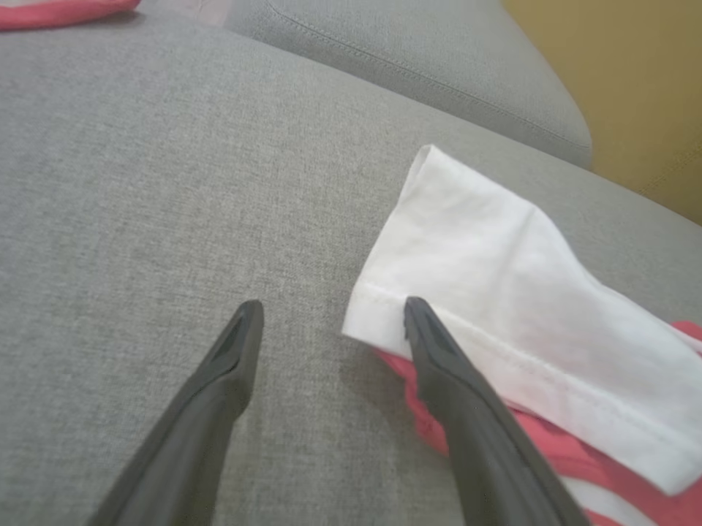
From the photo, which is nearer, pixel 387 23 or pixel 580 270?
pixel 580 270

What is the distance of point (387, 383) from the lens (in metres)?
0.121

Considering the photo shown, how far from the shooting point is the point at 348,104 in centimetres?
23.2

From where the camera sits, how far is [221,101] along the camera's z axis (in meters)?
0.181

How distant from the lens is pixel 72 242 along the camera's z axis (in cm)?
10.8

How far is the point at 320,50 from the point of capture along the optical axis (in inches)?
15.90

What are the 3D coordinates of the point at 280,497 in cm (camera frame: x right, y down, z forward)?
(-1.9, 6.3, 9.1)

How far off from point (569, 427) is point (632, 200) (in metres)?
0.316

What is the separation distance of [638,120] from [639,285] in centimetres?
48.3

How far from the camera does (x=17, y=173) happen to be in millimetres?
115

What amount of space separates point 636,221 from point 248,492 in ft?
1.150

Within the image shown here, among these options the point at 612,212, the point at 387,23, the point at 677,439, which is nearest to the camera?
the point at 677,439

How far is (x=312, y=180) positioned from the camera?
16.8cm

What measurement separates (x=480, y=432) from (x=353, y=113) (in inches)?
8.03

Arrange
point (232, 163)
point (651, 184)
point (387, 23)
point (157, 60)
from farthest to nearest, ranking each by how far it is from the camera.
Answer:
point (651, 184) → point (387, 23) → point (157, 60) → point (232, 163)

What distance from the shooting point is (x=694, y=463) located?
104 millimetres

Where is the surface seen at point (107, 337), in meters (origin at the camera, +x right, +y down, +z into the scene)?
(-0.069, 0.021, 0.096)

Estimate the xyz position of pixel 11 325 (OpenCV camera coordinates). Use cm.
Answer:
(-9.2, 1.7, 8.8)

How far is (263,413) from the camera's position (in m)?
0.101

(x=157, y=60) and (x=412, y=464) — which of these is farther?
(x=157, y=60)

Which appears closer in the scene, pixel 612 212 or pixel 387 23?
pixel 612 212

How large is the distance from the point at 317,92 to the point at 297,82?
0.014m

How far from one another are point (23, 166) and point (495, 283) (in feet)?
0.547
